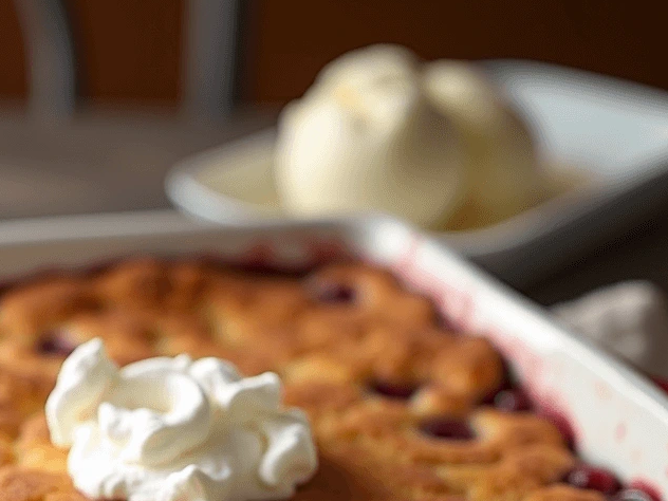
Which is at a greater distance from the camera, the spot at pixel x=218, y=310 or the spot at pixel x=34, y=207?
Probably the spot at pixel x=34, y=207.
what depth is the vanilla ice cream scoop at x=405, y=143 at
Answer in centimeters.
Close to 83 centimetres.
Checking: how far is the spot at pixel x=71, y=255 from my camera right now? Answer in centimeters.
The camera is 75 centimetres from the spot at pixel x=71, y=255.
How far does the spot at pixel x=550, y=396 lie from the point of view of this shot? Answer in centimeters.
Estimated at 68 centimetres.
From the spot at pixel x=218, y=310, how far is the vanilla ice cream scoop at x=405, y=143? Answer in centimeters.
Roughly 14 centimetres in a straight line.
